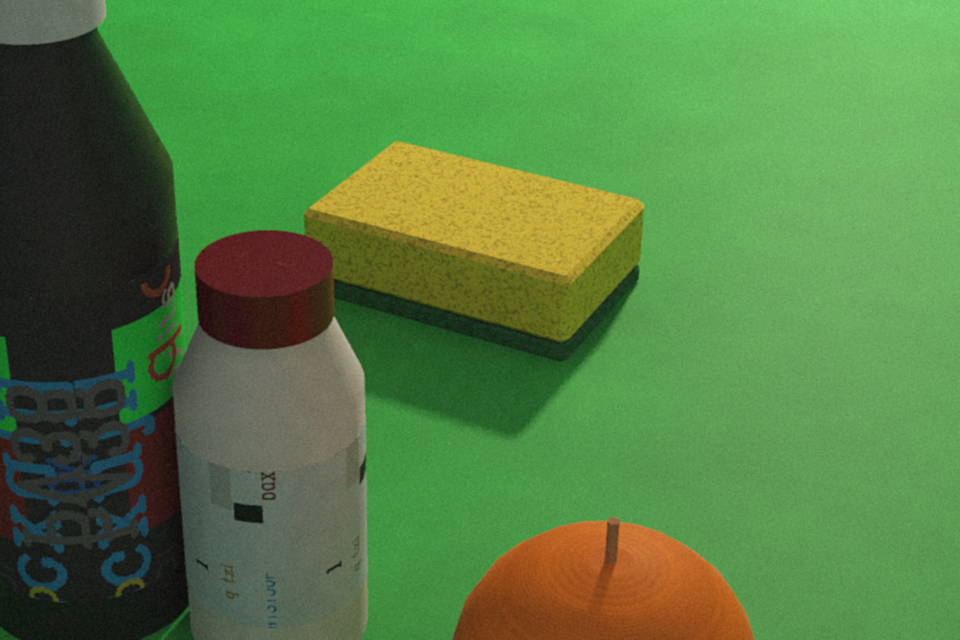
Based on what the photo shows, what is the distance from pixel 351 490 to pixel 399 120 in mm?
303

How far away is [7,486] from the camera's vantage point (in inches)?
16.67

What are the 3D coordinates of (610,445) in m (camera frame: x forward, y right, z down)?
(0.524, 0.036, 0.035)

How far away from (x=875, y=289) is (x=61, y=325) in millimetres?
297

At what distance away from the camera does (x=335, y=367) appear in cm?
41.1

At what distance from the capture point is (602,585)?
37.6 cm

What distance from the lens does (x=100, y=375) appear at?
0.409 m

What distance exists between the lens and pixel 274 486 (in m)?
0.411

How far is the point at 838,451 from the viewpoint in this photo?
524mm

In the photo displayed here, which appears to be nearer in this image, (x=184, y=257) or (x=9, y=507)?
(x=9, y=507)

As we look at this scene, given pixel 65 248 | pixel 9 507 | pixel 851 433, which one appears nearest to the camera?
pixel 65 248

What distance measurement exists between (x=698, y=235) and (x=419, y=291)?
111mm

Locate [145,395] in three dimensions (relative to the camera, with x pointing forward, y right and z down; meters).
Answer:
(0.419, -0.075, 0.017)

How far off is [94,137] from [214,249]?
38mm

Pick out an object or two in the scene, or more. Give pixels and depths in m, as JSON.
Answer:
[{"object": "bottle", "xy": [271, 447], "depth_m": 0.406}]

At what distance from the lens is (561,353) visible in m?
0.559

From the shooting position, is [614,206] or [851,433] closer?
[851,433]

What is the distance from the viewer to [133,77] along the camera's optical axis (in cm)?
73.5
